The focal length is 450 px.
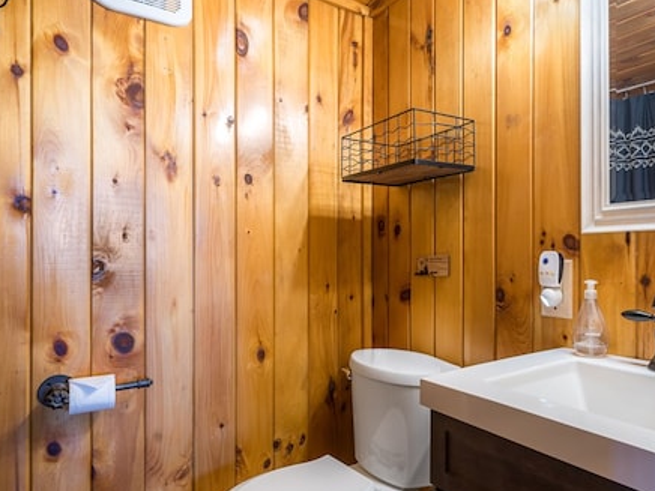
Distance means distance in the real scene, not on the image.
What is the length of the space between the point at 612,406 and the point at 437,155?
935 millimetres

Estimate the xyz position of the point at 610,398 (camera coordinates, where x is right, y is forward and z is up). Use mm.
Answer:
(616, 894, -333)

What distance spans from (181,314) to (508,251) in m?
1.04

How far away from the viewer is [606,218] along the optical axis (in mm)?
1010

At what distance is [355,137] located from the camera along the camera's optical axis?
1.85m

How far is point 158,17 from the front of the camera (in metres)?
1.48

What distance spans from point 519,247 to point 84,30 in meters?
1.41

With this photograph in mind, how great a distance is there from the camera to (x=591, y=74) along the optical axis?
1047 mm

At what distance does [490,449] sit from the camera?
727mm

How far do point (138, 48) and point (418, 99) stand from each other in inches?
36.5

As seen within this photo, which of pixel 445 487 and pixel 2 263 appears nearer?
pixel 445 487

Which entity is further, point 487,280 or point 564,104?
point 487,280

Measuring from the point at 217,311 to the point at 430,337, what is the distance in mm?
737

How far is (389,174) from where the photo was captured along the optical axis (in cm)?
151

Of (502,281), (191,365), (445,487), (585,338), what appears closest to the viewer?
(445,487)

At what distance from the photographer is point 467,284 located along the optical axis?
4.55ft

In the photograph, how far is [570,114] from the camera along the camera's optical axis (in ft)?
3.60

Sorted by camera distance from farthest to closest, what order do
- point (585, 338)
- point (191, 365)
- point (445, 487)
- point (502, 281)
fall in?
point (191, 365)
point (502, 281)
point (585, 338)
point (445, 487)

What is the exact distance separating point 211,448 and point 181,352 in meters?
0.34

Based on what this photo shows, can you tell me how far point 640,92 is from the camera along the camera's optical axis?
0.97 metres

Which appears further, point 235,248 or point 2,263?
point 235,248

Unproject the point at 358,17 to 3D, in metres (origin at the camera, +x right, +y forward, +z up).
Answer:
(0.14, 1.87, 0.95)

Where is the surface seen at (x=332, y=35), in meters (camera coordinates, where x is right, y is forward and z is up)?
(0.03, 1.80, 0.84)
